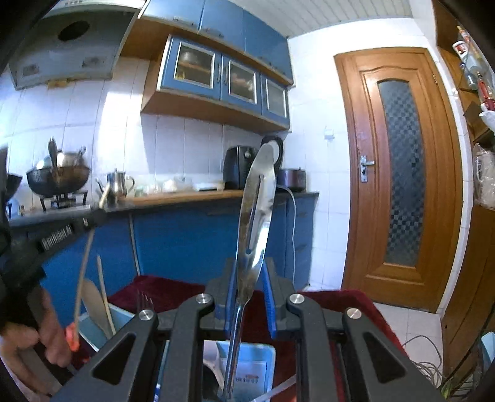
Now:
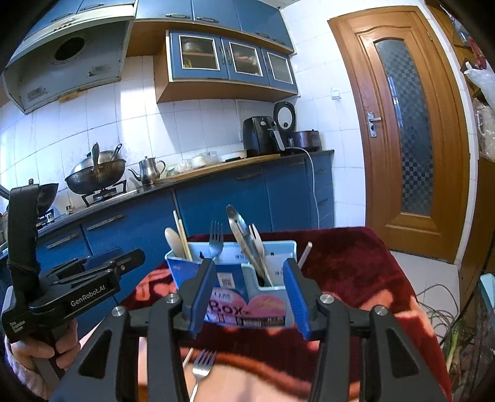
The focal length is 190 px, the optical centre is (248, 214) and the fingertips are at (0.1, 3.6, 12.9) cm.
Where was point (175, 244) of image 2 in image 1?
[95, 308]
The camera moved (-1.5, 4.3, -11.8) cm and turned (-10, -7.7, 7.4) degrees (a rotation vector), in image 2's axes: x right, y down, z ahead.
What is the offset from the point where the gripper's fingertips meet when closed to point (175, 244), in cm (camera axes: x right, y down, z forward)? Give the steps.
Match in image 1: (95, 308)
Lens distortion: too large to triangulate
Depth ≈ 29.1 cm
Right of the camera ≈ -11.7 cm
Down from the camera ≈ 4.9 cm
Offset = (right, down, depth) − fingertips = (-11.7, 4.9, 29.1) − (0.1, 3.6, 12.9) = (-11.8, 1.3, 16.2) cm
Between the fingers? no
